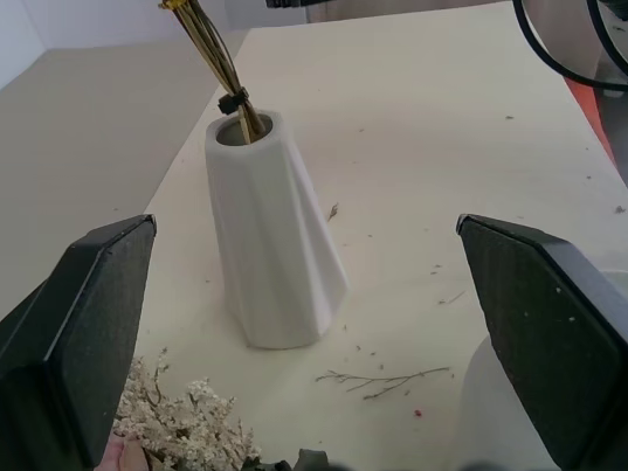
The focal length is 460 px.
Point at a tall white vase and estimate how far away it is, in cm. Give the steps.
Pixel: (283, 275)
Opposite edges: (217, 240), (324, 221)
Size in pixels = √((324 - 217)² + (240 - 221)²) = 109 px
Physical size ≈ 6.2 cm
Depth = focal length · physical size / size in pixels = 460 · 6.2 / 109 = 26.2 cm
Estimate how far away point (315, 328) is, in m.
0.287
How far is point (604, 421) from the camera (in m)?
0.062
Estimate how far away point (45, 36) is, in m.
0.867
